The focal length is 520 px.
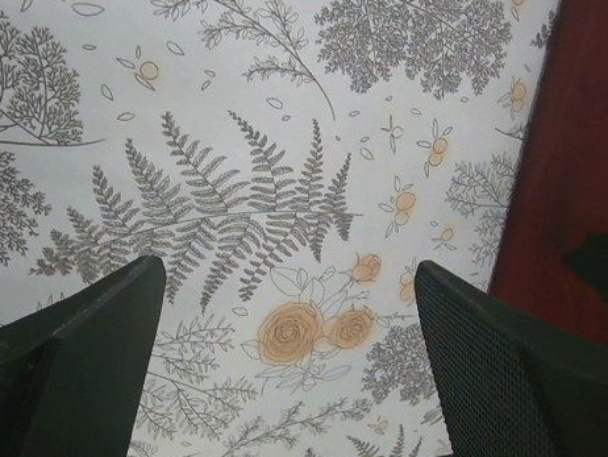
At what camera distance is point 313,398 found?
12.55 inches

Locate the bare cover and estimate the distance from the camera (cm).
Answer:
(208, 86), 22.1 cm

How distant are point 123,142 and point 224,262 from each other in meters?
0.077

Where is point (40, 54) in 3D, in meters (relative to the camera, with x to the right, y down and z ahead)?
(-0.100, -0.066, 0.189)

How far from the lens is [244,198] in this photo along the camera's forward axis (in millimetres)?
248

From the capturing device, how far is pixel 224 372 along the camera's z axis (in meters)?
0.282

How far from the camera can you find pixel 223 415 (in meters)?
0.293

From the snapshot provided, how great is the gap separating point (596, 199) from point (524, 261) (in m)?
0.064

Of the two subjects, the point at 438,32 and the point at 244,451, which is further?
the point at 244,451

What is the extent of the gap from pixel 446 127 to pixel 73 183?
0.195m

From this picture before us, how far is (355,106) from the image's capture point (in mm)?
257

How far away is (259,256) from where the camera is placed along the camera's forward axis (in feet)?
0.867

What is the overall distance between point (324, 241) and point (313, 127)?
0.063 m

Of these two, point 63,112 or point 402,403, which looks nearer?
point 63,112

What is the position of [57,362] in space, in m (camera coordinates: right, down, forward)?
(-0.040, 0.022, 0.083)

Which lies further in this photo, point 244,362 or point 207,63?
point 244,362

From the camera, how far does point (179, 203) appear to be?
0.235 metres

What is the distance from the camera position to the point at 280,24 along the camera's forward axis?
0.225m
